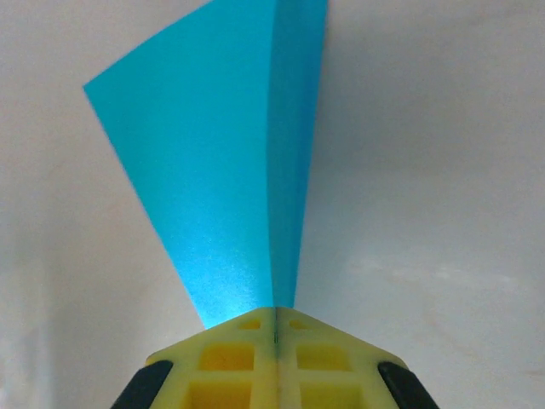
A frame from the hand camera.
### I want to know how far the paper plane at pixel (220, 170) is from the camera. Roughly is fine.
11cm

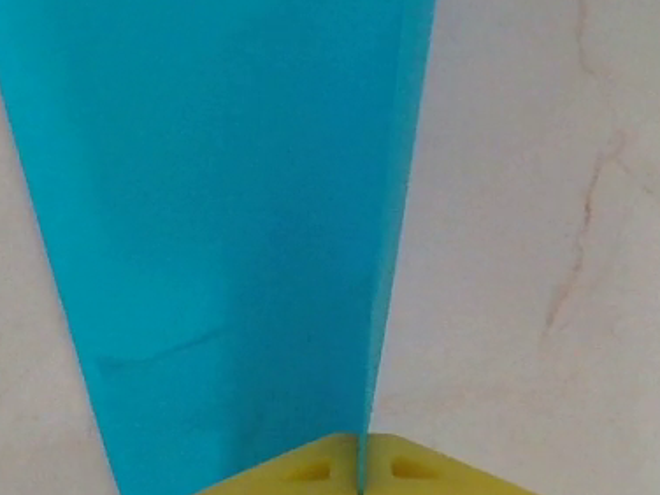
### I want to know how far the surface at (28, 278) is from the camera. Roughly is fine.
11cm

